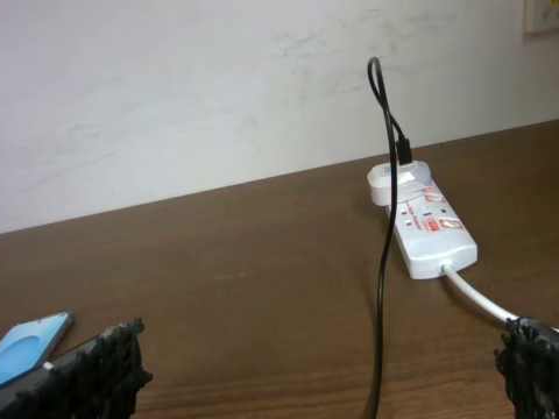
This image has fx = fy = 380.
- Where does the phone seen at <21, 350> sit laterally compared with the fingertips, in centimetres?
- Roughly 29.8 centimetres to the left.
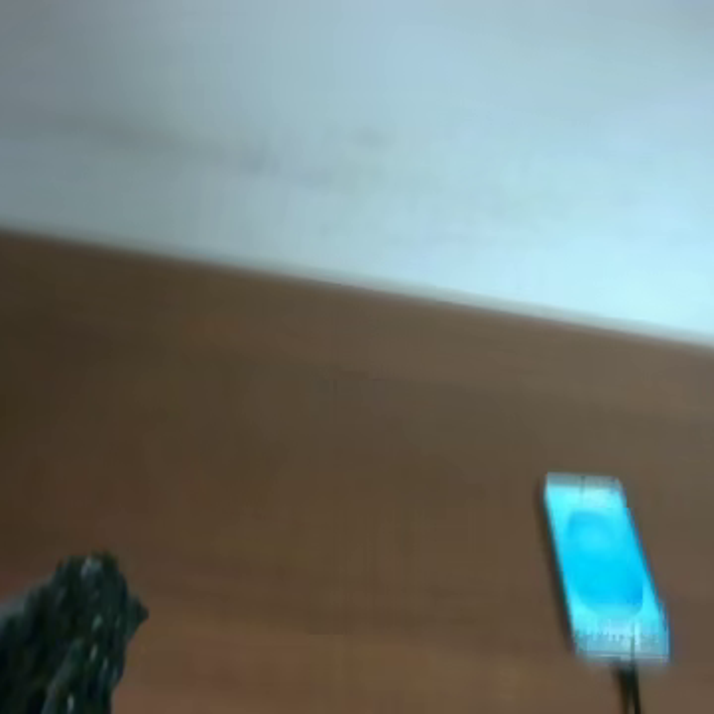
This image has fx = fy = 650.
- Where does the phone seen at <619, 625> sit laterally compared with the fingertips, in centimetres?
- Roughly 12.3 centimetres to the right.
